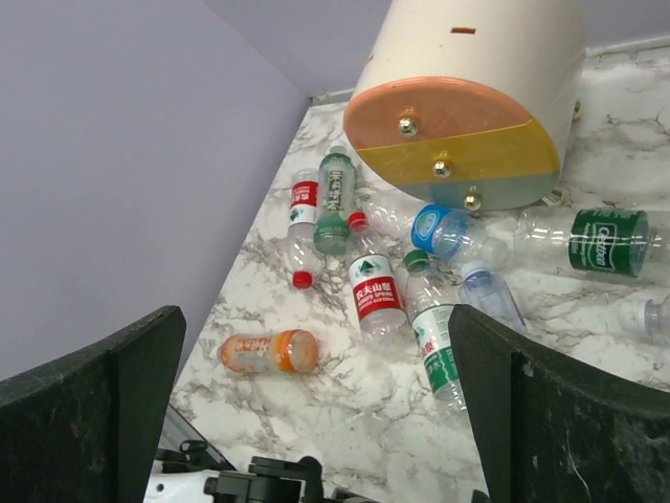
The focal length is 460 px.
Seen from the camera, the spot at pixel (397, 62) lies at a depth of 44.3 cm.
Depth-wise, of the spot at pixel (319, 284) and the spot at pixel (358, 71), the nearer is the spot at pixel (319, 284).
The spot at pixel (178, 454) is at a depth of 69.9 cm.
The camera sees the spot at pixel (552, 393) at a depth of 8.0 cm.
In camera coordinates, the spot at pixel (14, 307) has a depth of 74.8 cm.
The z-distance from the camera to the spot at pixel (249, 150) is 100.6 cm.
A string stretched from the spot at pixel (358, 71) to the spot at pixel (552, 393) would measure 90.3 cm.
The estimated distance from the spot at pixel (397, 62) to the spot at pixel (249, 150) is 61.7 cm.
